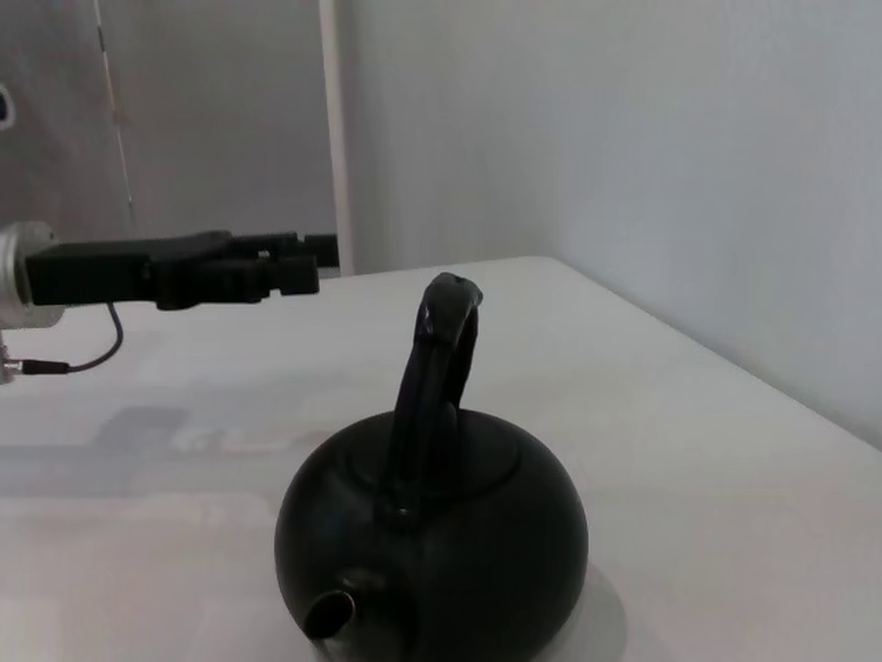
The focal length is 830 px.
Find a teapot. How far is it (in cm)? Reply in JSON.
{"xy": [433, 530], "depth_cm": 30.0}
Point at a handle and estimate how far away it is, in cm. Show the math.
Position in the image: (445, 334)
Edge pixels: (400, 522), (459, 277)
Size in the image = √((459 − 400)² + (522 − 277)²) = 252 px
True size ≈ 9.3 cm
Distance = focal length × true size / size in the image = 830 × 9.3 / 252 = 30.6 cm
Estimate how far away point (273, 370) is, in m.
0.604
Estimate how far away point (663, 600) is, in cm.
37.7
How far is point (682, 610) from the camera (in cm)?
37.2
